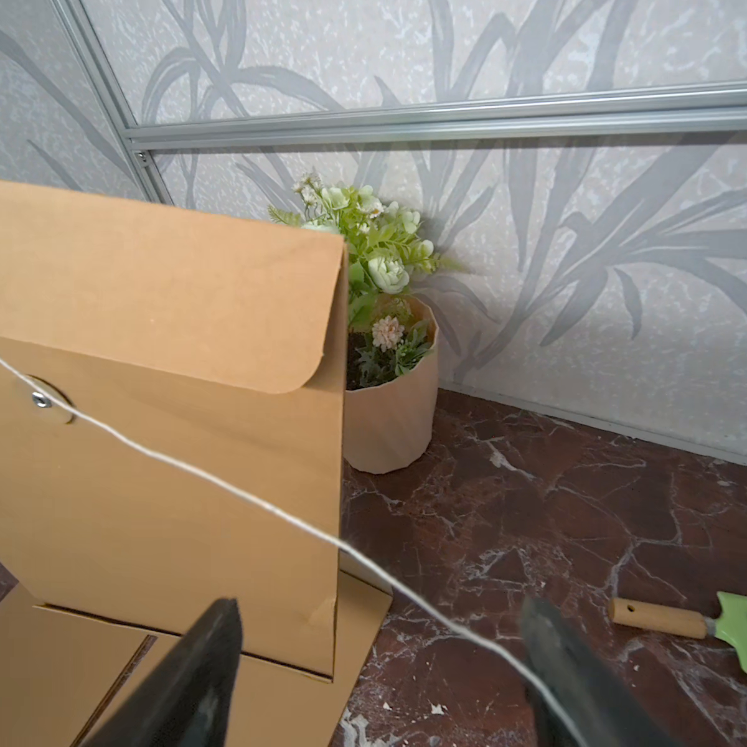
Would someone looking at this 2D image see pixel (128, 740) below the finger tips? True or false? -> True.
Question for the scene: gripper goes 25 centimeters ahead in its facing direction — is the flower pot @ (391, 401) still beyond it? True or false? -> True.
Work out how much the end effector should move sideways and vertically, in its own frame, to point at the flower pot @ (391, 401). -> In gripper coordinates, pointing the fingers straight at the flower pot @ (391, 401) calls for a shift of 1.4 centimeters to the right and 16.1 centimeters down.
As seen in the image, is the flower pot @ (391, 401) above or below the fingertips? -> The flower pot @ (391, 401) appears above the fingertips in the image.
